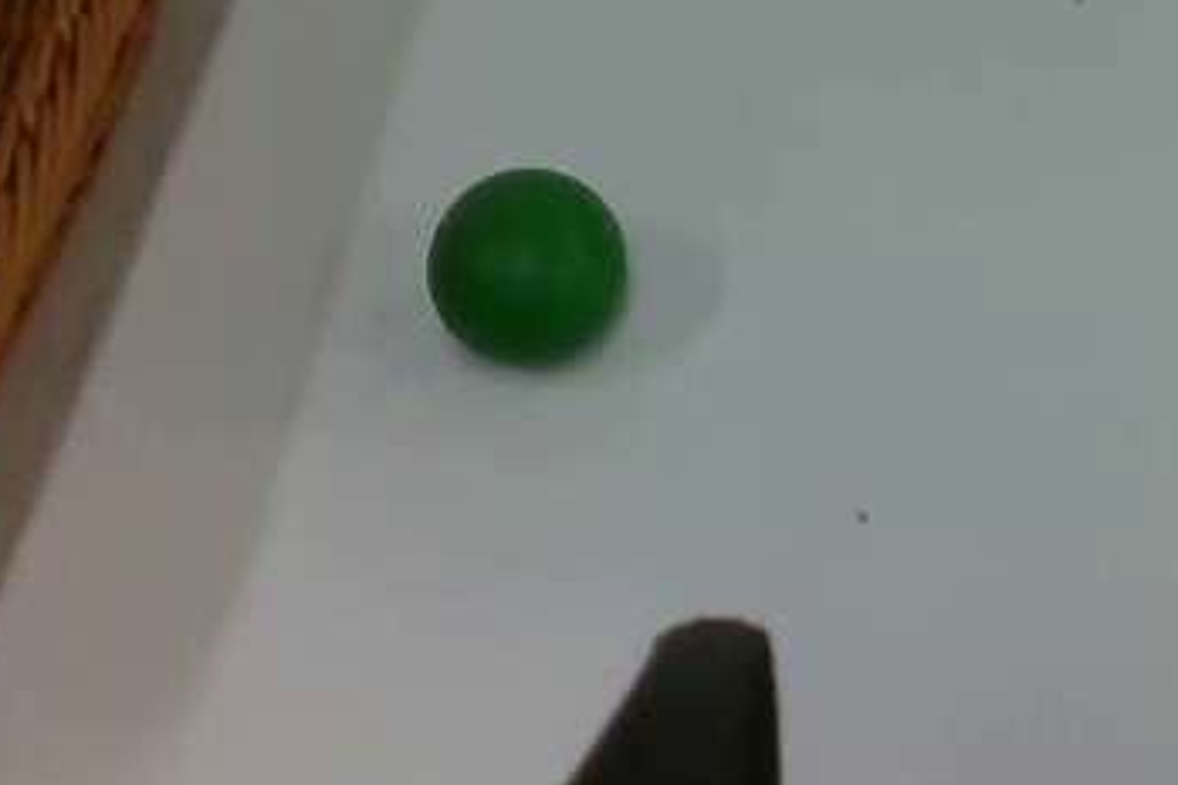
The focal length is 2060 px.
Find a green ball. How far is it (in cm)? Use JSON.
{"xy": [533, 268], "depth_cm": 45.1}
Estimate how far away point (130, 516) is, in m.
0.448
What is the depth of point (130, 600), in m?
0.435
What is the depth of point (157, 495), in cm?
45.1
